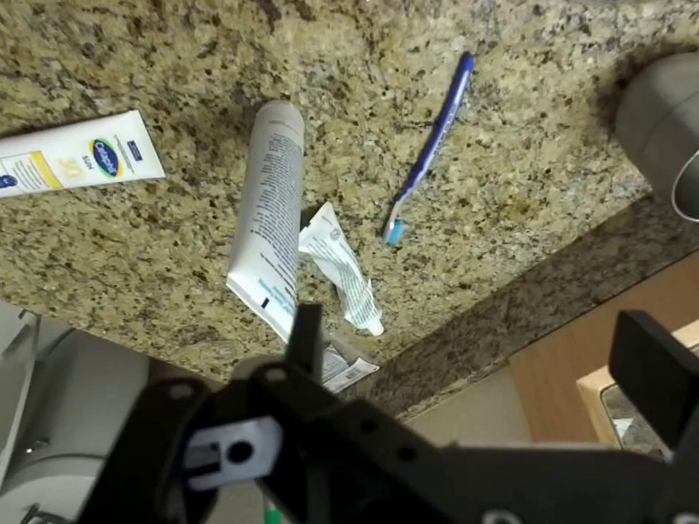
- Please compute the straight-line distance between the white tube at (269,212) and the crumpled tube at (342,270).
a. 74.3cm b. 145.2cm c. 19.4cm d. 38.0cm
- c
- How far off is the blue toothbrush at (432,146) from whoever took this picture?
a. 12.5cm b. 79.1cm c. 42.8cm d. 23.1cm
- c
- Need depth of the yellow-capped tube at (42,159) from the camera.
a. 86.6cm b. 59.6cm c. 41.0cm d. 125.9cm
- c
